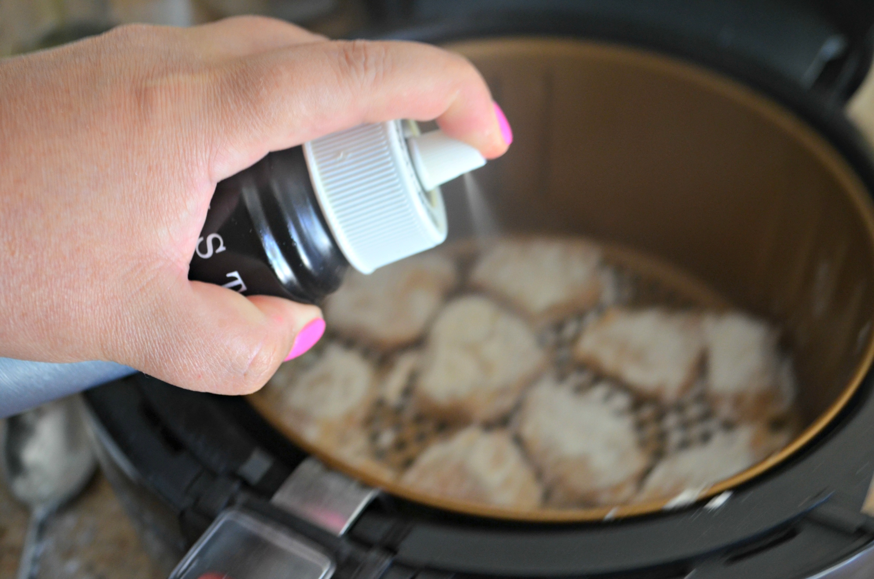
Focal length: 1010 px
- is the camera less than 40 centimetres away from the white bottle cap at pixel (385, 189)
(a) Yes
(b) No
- (a) Yes
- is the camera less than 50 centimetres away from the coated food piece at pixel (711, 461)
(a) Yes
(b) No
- (a) Yes
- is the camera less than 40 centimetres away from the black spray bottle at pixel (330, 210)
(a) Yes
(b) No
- (a) Yes
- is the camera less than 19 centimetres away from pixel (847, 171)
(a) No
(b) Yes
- (a) No
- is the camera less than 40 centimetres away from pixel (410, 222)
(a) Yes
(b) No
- (a) Yes
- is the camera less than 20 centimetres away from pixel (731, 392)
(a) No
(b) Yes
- (a) No
